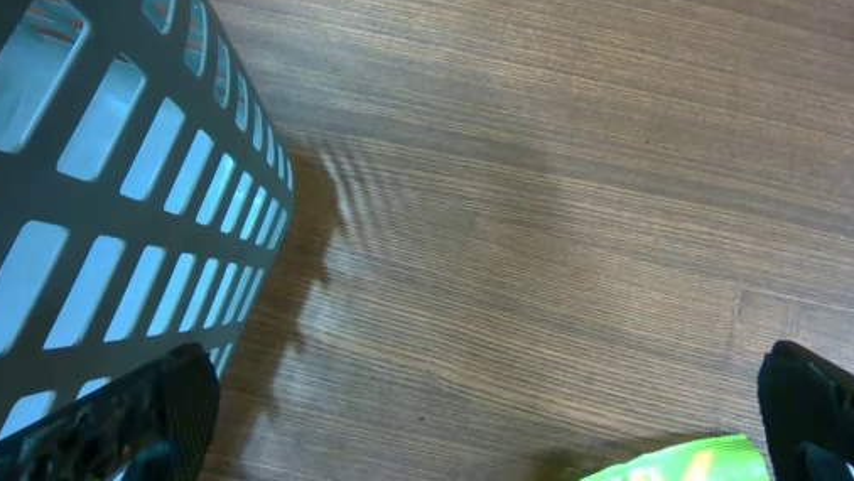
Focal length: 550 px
> In the image from the wrist camera, what shift lines the gripper up on the grey slotted basket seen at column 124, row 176?
A: left: 8.9 cm, up: 1.4 cm B: right: 8.9 cm, up: 1.4 cm
A
> How far is it, along the gripper's heading, from the fingertips to the grey slotted basket?
A: 2.3 cm B: 4.9 cm
B
